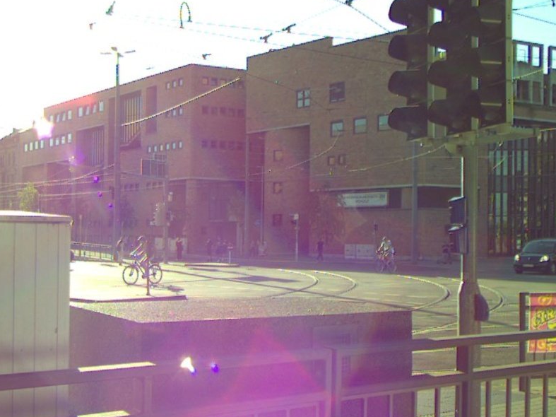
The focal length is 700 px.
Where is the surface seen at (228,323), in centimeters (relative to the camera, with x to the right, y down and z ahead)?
(-88, 194, 1230)

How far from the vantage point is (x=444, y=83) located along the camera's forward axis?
5.49m

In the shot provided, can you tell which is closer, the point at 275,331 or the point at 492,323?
the point at 275,331

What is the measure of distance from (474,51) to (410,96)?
95 cm

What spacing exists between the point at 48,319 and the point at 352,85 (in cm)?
6125

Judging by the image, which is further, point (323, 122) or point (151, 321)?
point (323, 122)

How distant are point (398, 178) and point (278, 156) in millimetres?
13959

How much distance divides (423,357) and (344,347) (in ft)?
3.65

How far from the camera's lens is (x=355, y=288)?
21.6 metres

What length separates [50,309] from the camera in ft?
43.8

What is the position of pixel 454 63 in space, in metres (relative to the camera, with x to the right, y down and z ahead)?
(1.14, -0.92, 5.05)

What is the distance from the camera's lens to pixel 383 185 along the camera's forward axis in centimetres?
6834

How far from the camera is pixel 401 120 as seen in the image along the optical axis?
18.7 ft

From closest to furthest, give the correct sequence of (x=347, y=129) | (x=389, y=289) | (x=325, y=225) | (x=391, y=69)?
(x=391, y=69)
(x=389, y=289)
(x=325, y=225)
(x=347, y=129)

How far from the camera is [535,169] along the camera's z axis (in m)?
71.8

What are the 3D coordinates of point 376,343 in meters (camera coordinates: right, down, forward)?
(1.38, 1.91, 10.64)

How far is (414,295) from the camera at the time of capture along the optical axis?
64.1 ft

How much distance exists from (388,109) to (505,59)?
0.97m

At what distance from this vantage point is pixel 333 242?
71.1 m

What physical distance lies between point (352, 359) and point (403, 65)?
450 centimetres

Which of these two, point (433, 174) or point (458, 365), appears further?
point (433, 174)

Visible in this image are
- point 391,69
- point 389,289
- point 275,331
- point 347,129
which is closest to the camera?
point 391,69

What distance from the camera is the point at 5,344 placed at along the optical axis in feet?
30.2
